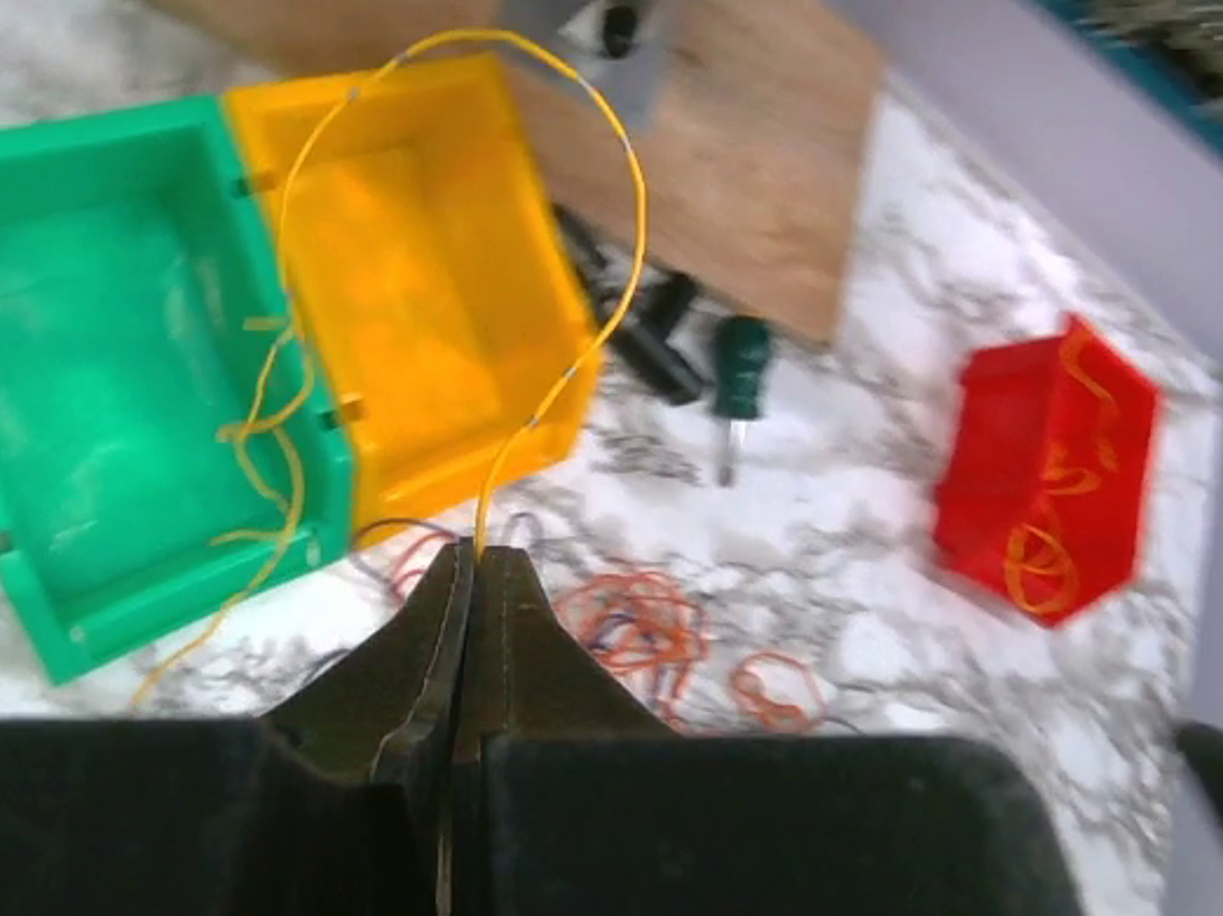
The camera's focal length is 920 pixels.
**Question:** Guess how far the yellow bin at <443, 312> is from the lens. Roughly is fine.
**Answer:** 0.45 metres

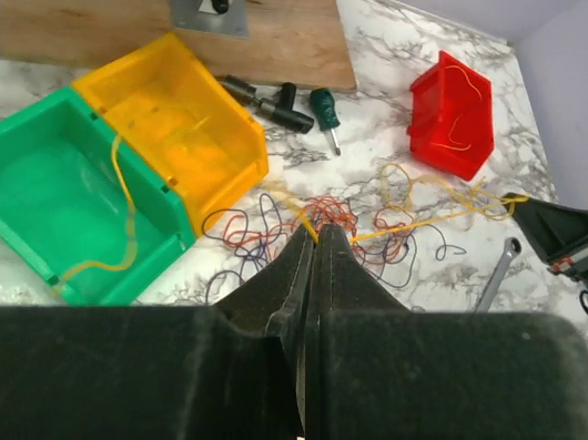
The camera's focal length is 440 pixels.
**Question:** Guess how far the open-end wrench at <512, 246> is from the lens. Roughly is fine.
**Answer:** 0.75 metres

